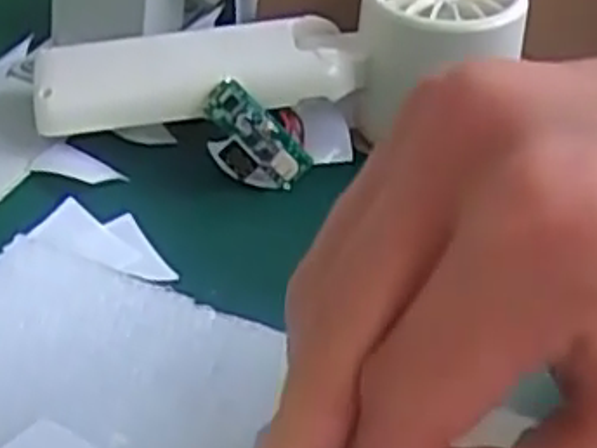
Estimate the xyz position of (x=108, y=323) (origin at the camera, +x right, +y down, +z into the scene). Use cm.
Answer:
(-4.9, 2.6, 25.8)

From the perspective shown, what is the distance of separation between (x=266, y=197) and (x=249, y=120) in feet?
0.09

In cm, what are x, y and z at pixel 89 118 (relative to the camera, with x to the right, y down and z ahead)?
(-6.8, -3.4, 32.5)

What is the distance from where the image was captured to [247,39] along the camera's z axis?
0.34m

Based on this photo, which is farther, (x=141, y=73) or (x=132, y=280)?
(x=141, y=73)

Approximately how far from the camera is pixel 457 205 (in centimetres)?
15.1

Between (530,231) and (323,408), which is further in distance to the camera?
(323,408)

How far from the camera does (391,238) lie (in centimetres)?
16.1

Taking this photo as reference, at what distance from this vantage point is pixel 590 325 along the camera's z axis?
0.477 ft

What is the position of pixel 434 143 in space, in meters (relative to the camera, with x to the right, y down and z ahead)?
(0.021, -0.012, 0.155)

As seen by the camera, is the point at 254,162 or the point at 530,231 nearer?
the point at 530,231

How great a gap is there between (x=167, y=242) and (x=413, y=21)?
0.349ft

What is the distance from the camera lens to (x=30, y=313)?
0.833 feet

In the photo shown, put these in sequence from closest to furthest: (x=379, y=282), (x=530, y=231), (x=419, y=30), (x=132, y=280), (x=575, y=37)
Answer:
(x=530, y=231) → (x=379, y=282) → (x=132, y=280) → (x=419, y=30) → (x=575, y=37)

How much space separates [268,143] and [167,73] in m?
0.04

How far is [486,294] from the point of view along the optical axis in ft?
0.48

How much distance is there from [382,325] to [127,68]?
19.8cm

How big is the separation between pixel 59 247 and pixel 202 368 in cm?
6.2

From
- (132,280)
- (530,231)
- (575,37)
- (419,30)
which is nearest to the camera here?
(530,231)

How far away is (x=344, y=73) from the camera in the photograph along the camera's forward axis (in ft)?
1.11

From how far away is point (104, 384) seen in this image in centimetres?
24.1

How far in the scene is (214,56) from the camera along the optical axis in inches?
13.31

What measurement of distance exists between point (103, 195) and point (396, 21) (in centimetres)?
11.0
